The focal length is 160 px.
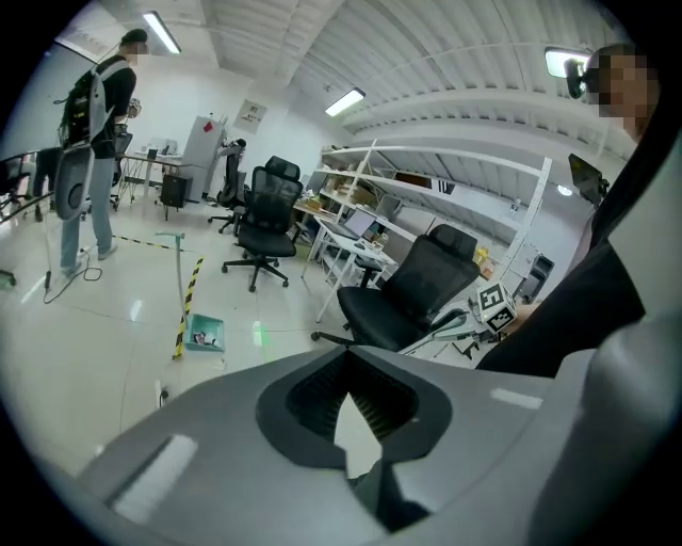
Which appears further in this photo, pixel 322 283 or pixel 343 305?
pixel 322 283

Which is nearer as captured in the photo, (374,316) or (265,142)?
(374,316)

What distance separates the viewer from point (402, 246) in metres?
3.239

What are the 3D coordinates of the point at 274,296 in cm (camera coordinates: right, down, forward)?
(-67.6, 25.9, 148.7)

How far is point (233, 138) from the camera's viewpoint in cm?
150.1

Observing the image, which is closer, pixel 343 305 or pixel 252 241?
pixel 343 305

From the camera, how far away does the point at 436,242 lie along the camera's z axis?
1.115 metres

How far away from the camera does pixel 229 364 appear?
2.529 feet

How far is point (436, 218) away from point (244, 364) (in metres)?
3.607

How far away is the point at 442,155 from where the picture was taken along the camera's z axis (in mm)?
1248

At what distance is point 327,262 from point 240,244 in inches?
53.70

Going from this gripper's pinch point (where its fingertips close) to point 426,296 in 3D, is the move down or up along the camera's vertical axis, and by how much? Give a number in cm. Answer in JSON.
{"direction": "down", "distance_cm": 13.8}

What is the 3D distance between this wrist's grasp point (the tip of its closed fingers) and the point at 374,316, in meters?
0.909

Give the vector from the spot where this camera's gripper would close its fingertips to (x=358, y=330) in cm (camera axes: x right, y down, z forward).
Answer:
(7.6, 28.3, 76.3)

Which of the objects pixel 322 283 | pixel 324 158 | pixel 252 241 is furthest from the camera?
pixel 324 158

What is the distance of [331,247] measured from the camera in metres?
2.749

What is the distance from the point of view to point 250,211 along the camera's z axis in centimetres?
143.3

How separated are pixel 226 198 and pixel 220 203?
0.520ft

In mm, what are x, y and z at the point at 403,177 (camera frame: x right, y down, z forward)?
(1463, -2287, 3506)

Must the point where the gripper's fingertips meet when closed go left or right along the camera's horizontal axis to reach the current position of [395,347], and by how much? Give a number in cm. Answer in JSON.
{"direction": "right", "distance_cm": 26.1}

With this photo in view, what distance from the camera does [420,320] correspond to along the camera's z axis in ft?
3.551

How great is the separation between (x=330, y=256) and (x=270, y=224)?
45.16 inches

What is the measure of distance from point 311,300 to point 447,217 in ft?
6.095

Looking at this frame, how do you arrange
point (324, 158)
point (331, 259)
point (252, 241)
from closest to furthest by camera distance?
point (252, 241) < point (331, 259) < point (324, 158)

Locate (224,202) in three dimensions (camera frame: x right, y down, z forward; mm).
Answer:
(-1649, -946, 1827)

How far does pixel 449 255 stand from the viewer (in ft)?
3.342

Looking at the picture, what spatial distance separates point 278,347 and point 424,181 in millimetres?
4915
